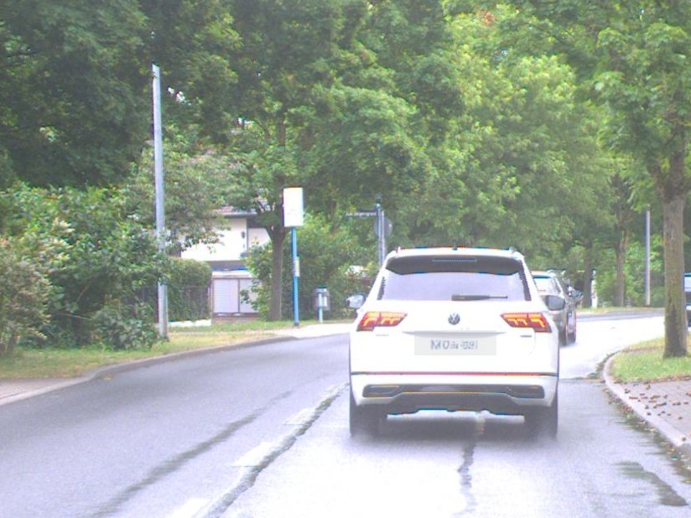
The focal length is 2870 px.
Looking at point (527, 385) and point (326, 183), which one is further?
point (326, 183)

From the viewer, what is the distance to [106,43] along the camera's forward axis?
116 feet

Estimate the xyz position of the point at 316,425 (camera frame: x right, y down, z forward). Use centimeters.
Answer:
(-28, 156, 2724)

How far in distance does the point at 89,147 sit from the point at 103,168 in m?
0.55

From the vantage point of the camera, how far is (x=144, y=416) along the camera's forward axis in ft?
93.5

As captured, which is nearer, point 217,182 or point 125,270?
point 125,270

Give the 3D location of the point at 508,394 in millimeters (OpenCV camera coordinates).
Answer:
(1342, 1111, 23677)

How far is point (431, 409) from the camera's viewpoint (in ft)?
77.8

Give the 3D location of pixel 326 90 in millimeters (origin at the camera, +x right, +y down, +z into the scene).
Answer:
(-386, -3399, 58194)

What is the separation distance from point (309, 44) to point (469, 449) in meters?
31.1

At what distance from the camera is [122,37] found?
118ft

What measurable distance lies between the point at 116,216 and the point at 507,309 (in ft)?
77.5

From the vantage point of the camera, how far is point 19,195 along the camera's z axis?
42145mm

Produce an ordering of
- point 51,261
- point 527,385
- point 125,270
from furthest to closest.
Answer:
1. point 125,270
2. point 51,261
3. point 527,385

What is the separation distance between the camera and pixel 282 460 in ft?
72.0

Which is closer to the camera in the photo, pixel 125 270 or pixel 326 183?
pixel 125 270

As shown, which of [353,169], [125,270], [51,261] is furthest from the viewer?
[353,169]

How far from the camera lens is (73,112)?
40.8m

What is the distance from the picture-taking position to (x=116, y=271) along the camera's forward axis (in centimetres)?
4580

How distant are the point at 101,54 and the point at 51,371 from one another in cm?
423

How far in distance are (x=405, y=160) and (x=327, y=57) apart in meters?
17.3

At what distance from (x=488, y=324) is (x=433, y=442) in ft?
3.68

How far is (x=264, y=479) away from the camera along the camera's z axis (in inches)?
786
